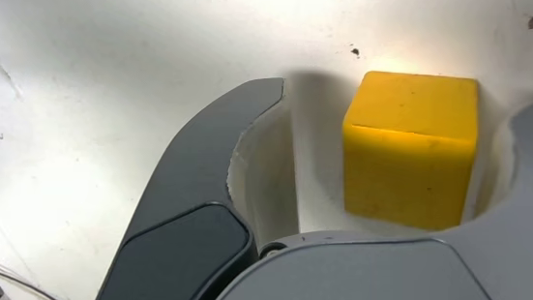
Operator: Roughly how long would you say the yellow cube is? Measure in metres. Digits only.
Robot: 0.054
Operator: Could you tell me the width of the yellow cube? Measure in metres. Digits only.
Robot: 0.038
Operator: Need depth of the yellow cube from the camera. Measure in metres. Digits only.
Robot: 0.114
